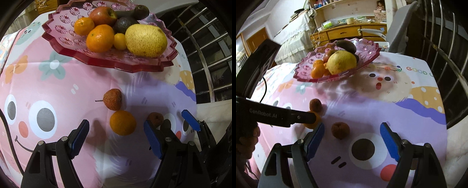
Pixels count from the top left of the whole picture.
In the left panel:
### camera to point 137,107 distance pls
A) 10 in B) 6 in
B

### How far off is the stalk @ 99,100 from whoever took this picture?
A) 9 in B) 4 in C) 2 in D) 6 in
D

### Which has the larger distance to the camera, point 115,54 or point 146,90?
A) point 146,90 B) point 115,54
A

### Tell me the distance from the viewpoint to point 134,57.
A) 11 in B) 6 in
B

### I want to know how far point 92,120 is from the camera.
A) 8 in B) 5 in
B

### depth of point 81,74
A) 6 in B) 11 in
A

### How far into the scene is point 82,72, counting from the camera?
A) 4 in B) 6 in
B

